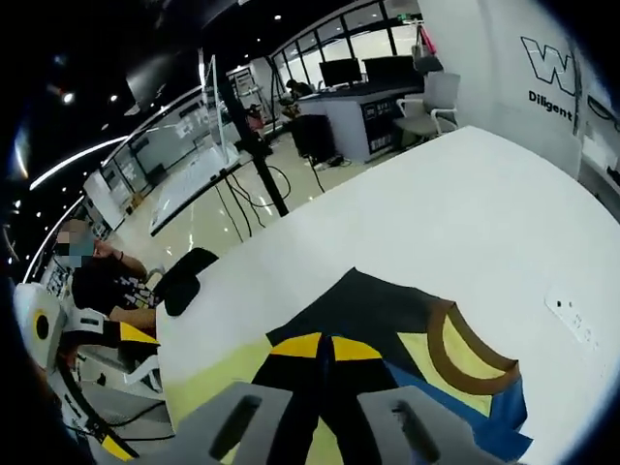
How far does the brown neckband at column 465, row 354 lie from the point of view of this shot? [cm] Approximately 15.8 cm.
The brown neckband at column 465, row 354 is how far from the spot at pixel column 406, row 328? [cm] Looks like 8.0 cm.
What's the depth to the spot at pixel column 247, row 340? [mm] The depth is 245 mm.
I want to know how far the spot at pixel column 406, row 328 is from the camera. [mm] I'd estimate 202 mm.
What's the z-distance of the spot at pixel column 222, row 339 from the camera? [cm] Its depth is about 25.3 cm.
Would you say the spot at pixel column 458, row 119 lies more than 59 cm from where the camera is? yes
